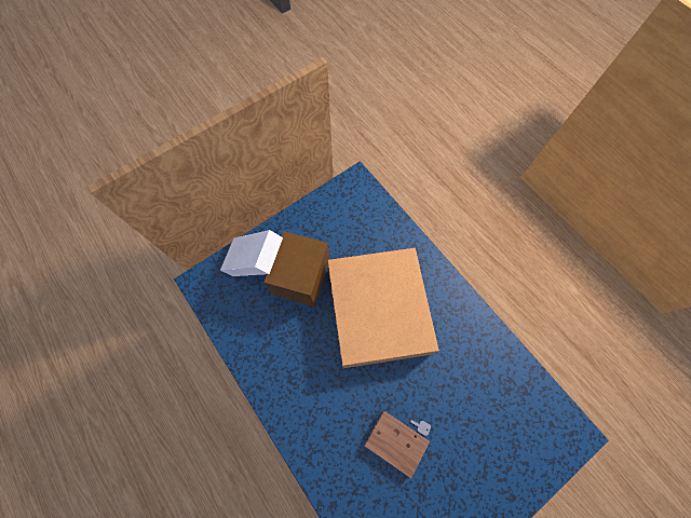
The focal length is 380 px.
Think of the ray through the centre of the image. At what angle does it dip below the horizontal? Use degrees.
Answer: 70°
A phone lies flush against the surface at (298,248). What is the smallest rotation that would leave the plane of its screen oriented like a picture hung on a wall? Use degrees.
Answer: 90°
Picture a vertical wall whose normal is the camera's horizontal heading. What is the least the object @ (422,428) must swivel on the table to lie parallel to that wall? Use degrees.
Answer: 29°
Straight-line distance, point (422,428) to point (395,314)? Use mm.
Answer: 247 millimeters
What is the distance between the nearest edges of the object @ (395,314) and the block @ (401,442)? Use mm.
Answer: 99 millimeters
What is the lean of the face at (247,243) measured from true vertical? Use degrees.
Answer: 45°
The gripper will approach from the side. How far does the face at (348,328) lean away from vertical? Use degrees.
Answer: 90°
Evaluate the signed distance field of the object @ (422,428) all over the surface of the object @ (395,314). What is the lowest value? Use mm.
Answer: 127 millimeters
